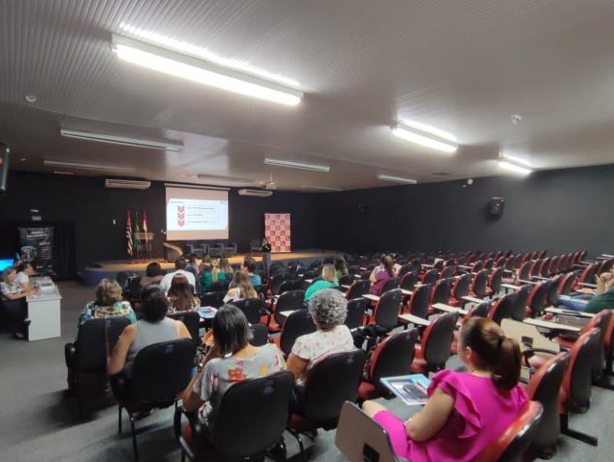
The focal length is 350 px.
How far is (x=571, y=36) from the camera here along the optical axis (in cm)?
321

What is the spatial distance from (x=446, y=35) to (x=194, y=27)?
2.15m

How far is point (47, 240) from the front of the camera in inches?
425

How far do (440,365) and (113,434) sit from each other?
2.77 meters

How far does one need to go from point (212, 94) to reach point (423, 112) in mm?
3004

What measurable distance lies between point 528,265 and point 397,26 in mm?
6413

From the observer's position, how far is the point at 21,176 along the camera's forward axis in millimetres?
10600

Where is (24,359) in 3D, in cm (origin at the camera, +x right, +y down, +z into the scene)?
(-358, 163, 409)

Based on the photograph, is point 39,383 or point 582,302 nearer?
point 39,383

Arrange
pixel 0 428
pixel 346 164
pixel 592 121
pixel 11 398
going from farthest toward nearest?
pixel 346 164 > pixel 592 121 > pixel 11 398 > pixel 0 428

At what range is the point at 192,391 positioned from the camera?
1968mm

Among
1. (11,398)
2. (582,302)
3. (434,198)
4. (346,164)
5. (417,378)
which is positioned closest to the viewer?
(417,378)

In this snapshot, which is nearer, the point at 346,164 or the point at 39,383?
the point at 39,383

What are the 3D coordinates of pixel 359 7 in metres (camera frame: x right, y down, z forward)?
(0.38, -1.67, 2.71)

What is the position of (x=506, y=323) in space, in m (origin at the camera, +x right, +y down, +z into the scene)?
(1.75, 0.83, 3.14)

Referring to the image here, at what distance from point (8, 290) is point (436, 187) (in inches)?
539

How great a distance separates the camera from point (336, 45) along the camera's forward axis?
3.27 m

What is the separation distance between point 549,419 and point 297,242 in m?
16.9

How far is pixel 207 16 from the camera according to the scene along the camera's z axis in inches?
109

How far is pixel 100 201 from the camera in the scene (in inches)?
475

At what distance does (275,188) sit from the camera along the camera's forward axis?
15.7 metres

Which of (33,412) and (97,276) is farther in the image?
(97,276)

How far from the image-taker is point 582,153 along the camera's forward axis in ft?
28.0
